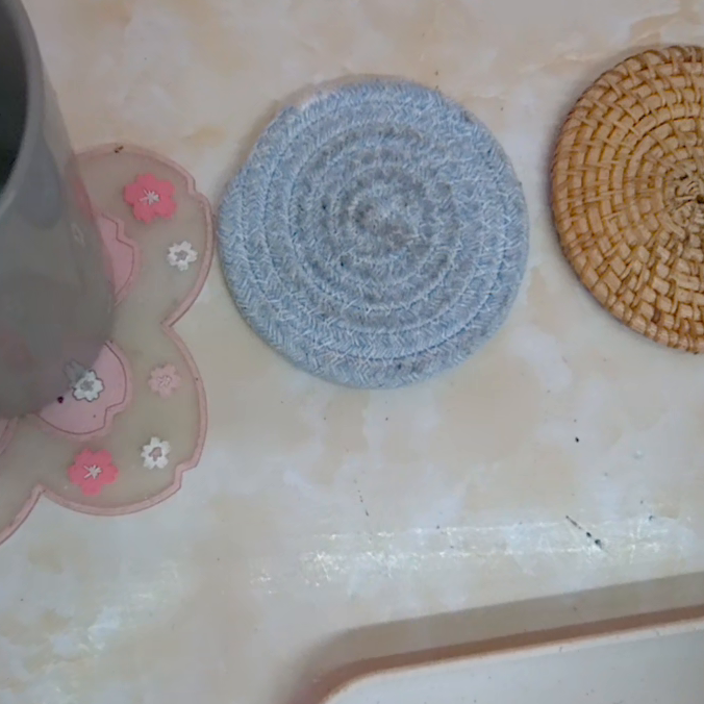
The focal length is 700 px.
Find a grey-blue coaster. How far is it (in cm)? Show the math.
Pixel: (376, 200)
Edges: (297, 366), (458, 106)
Size in the image = sqrt((458 - 297)^2 + (366 - 106)^2) = 306 px
Real size: about 10.8 cm
Distance from the camera = focal length * real size / size in the image = 700 * 10.8 / 306 = 24.7 cm
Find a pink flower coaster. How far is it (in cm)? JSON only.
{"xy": [105, 452], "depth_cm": 23.2}
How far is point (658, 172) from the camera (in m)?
0.251
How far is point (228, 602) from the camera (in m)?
0.227
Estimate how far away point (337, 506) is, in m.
0.233
